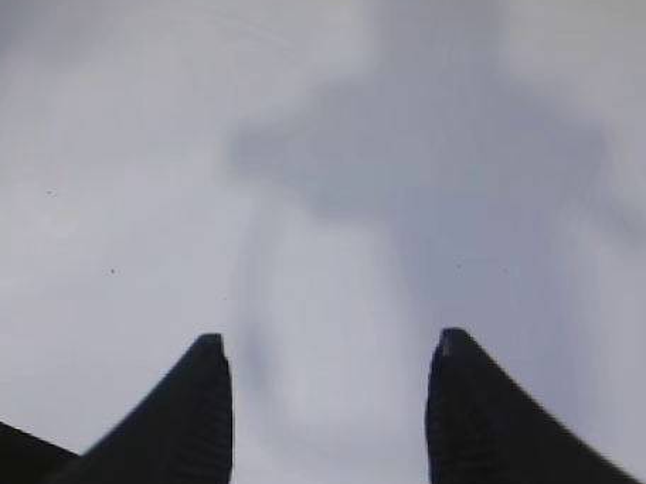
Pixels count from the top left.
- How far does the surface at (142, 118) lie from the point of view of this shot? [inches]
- About 12.8 in.
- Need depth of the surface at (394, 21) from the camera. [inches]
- About 12.7 in.
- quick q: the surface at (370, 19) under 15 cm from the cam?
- No.
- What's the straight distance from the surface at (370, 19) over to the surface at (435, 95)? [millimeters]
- About 48 mm.
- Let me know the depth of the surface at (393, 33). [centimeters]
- About 32.2 cm.
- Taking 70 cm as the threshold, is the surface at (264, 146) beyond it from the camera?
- No.
